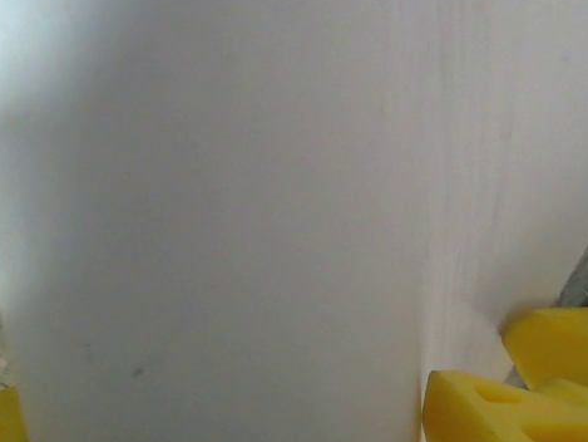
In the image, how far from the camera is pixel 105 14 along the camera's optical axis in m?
0.060

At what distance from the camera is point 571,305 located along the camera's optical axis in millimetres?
186

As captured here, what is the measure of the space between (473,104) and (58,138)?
0.313 ft

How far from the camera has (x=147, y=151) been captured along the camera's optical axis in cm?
6.2

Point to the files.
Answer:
[226, 162]

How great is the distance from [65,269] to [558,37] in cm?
12.5

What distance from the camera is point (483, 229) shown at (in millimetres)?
141

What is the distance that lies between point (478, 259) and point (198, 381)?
0.107m

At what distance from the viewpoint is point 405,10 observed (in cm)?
9.9

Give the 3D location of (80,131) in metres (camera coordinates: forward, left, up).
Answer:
(0.059, 0.027, 0.011)

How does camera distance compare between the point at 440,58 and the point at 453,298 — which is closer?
the point at 440,58

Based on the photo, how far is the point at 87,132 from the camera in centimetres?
6.0

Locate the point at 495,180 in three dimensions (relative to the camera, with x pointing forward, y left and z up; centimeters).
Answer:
(13.5, -5.4, 1.1)

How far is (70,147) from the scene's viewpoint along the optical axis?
2.33 inches

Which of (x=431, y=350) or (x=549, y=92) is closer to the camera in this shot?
(x=549, y=92)

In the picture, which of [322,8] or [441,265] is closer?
[322,8]

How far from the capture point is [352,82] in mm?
93
